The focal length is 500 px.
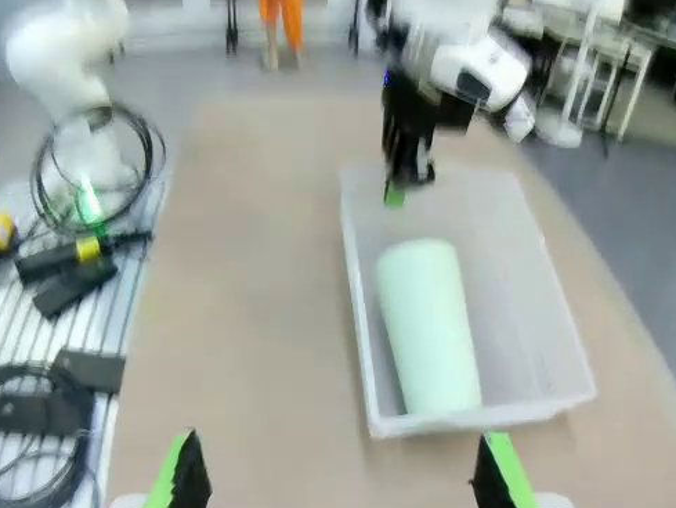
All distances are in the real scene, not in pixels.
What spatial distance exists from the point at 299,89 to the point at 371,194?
110.89 inches

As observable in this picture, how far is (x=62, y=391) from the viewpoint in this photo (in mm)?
589

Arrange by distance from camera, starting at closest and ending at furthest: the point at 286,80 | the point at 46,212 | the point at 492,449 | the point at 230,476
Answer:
the point at 492,449 < the point at 230,476 < the point at 46,212 < the point at 286,80

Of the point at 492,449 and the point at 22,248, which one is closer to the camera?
the point at 492,449

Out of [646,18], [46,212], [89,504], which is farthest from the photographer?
[646,18]

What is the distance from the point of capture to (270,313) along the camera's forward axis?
1.808 feet

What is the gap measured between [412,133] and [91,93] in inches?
23.67

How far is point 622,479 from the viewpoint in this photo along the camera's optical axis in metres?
0.405

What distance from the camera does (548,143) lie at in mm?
2899

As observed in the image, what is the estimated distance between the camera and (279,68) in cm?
347.7

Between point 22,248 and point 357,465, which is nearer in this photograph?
point 357,465

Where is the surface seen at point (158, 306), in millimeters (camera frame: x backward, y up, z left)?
(-548, -58, 206)

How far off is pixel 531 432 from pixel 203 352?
13.57 inches

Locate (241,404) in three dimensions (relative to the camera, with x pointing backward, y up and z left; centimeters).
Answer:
(-45.8, -14.3, 9.3)

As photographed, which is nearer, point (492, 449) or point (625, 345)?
point (492, 449)

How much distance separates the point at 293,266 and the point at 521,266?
0.892ft

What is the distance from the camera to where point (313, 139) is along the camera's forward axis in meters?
0.872

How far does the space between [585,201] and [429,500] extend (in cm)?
243.0

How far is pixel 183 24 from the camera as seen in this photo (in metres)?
3.715

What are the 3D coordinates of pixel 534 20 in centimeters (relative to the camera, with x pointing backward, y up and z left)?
(-256.4, 138.6, -113.3)

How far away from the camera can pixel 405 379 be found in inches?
16.71

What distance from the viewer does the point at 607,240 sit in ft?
7.166

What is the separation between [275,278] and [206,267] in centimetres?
8.9
